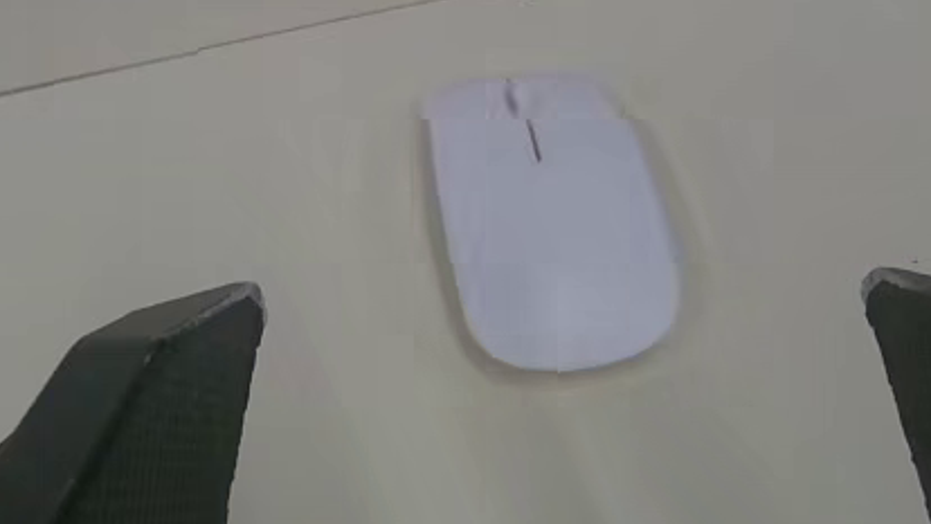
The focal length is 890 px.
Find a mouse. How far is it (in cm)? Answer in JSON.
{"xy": [563, 250], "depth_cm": 23.3}
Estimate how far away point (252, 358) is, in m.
0.10
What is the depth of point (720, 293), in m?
0.24
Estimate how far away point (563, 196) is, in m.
0.24
